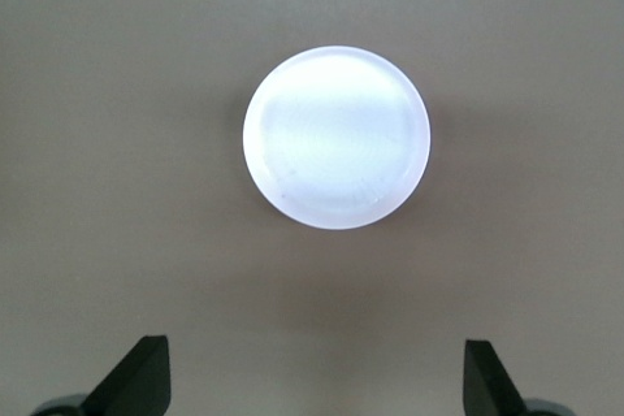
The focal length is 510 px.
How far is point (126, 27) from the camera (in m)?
0.482
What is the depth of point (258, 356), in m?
0.586
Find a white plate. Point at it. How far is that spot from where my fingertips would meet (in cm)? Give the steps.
Where the fingertips would meet: at (321, 351), depth ≈ 16.4 cm
White plate: at (338, 121), depth ≈ 50.8 cm
Ahead = object depth - fingertip depth = 50.8 - 16.4 = 34.4 cm
Right of the fingertips ≈ -0.5 cm
Down from the fingertips ≈ -10.7 cm
Distance = √(ahead² + right² + down²) = √(34.4² + (-0.5)² + (-10.7)²) = 36.0 cm
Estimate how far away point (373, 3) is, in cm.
48.1
